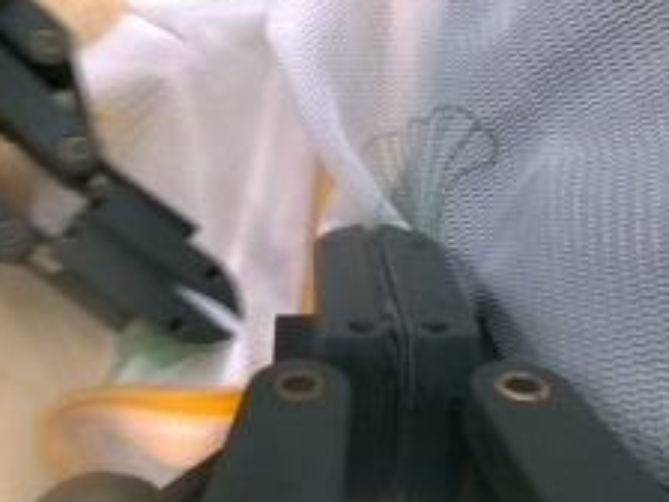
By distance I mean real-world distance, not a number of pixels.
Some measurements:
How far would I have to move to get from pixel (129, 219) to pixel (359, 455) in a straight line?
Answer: About 8.4 centimeters
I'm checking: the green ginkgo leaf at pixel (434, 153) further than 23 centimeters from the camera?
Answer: No
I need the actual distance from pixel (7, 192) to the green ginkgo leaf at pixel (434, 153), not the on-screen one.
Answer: About 13.4 centimeters
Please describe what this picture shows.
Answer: The picture shows two dark robotic grippers at a piece of pale, thin fabric that has green fan-shaped motifs and an orange-yellow edging.
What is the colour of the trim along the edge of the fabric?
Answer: Orange-yellow
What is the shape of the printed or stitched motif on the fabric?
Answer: The motif is shaped like an open fan with a scalloped outer edge.
